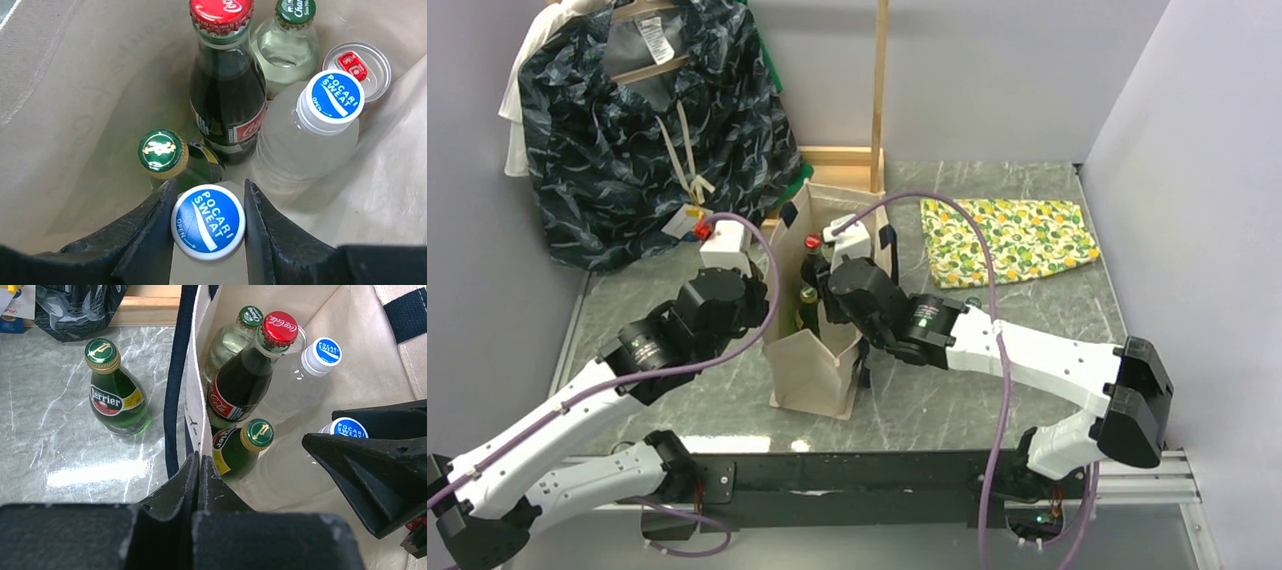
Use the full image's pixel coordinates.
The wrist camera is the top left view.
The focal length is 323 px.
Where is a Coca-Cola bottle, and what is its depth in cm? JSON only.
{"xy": [226, 78], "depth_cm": 18.2}
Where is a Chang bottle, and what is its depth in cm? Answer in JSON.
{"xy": [289, 33], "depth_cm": 23.0}
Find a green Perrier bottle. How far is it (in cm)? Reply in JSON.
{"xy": [163, 155], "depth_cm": 17.9}
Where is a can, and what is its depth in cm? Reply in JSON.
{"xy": [359, 66], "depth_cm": 24.4}
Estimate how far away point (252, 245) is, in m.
0.104
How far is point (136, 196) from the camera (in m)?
0.319
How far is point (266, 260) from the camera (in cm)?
7.3
